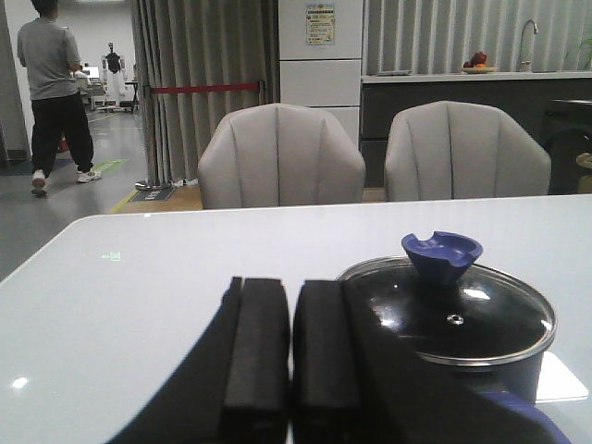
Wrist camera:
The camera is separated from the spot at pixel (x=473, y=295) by 37.6 cm.
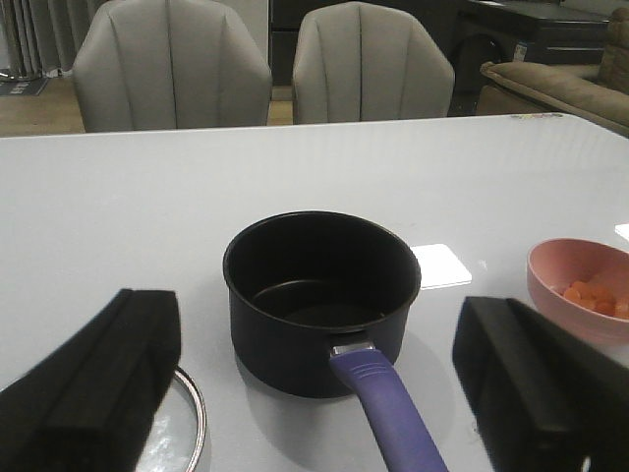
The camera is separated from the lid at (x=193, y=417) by 37.7 cm.
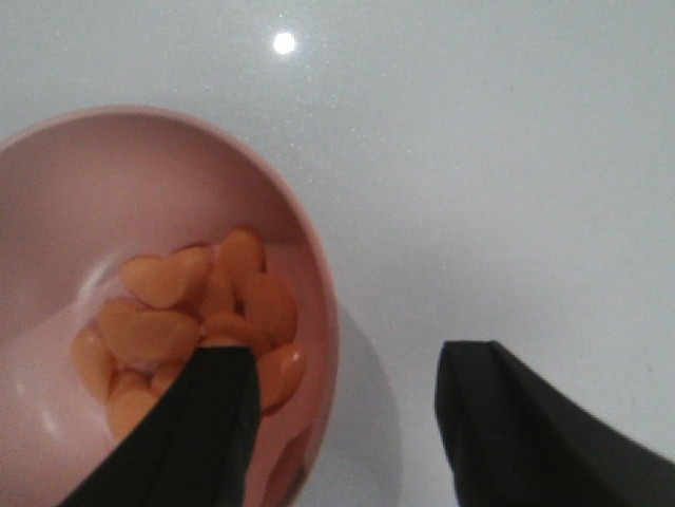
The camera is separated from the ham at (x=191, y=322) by 18.4 cm.
